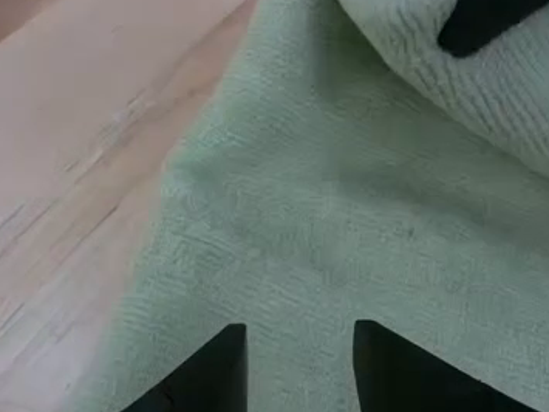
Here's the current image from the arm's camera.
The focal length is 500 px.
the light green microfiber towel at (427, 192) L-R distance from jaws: right 4.7 cm
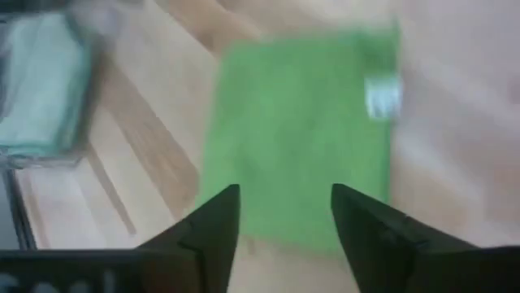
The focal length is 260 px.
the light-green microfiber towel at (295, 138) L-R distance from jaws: right 1.6 cm
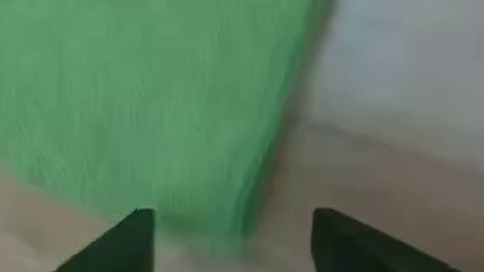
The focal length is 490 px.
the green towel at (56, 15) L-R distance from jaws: left 4.9 cm
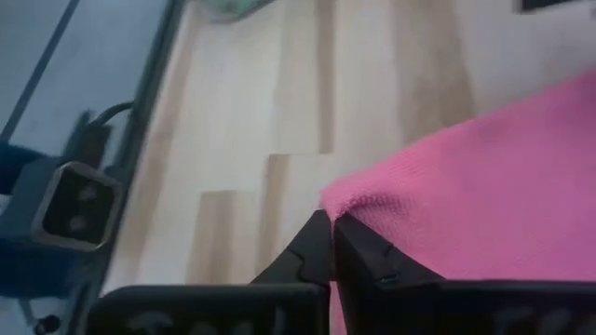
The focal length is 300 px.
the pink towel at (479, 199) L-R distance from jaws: right 8.7 cm
